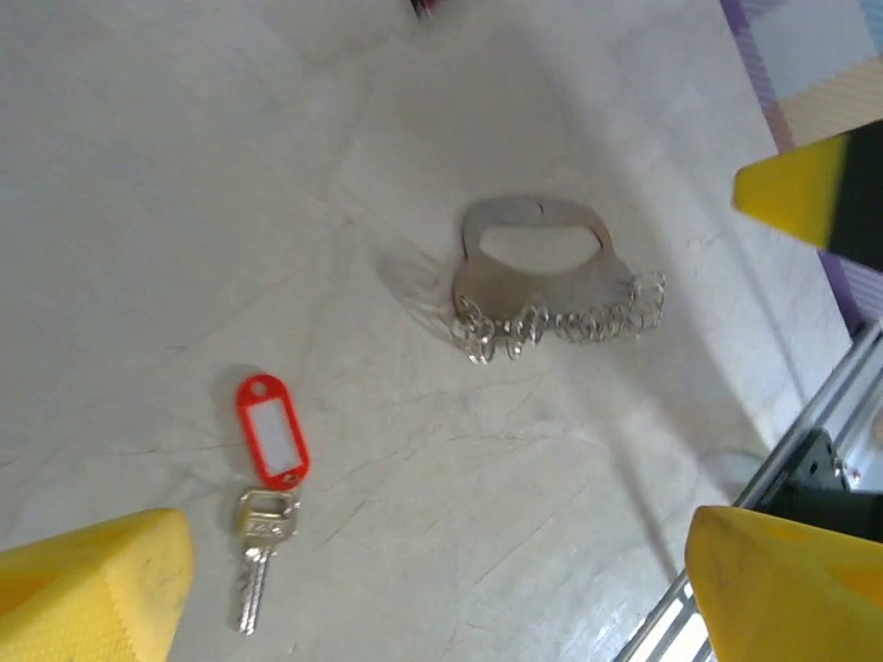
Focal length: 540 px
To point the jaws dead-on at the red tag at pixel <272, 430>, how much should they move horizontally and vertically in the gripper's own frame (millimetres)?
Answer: 67 millimetres left and 61 millimetres down
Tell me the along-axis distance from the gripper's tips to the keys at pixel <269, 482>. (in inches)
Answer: 4.0 inches
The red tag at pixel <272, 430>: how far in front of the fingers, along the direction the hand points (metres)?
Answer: 0.114 metres
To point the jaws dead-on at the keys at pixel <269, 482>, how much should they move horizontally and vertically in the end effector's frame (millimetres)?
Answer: 67 millimetres left and 77 millimetres down
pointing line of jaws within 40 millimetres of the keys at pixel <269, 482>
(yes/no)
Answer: no
